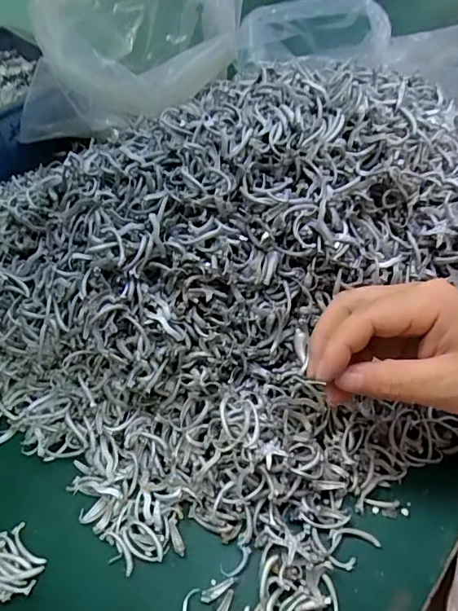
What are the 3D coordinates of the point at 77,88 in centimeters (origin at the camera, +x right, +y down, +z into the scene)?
(-13.4, -19.2, 41.0)

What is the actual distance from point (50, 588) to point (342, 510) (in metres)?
0.184

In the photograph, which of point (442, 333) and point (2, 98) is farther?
point (2, 98)

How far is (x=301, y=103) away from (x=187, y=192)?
0.107 meters

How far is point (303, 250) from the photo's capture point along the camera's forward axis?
312 mm

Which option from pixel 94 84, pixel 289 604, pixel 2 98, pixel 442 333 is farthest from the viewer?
pixel 2 98

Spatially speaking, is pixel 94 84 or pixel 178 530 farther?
pixel 94 84

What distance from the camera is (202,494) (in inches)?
11.77

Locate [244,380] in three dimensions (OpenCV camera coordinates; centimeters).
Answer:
(1.1, 5.0, 31.4)

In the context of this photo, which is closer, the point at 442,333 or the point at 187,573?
the point at 442,333

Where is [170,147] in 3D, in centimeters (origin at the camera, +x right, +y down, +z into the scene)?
(-4.2, -11.3, 33.1)

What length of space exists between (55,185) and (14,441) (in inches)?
7.41

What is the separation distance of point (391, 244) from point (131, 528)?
0.261m

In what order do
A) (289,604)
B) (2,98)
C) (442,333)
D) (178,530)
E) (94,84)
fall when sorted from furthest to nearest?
1. (2,98)
2. (94,84)
3. (178,530)
4. (289,604)
5. (442,333)

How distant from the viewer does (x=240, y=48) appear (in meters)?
0.535

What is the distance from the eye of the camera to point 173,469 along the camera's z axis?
0.308 meters

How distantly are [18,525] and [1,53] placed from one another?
0.548 m

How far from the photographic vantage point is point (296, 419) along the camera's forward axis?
30.9 cm

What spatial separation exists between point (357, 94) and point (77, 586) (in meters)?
0.374

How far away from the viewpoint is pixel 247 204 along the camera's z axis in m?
0.317

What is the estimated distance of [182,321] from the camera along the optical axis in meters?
0.307

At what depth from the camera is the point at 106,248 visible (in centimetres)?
31.2

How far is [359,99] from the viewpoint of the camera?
12.68 inches
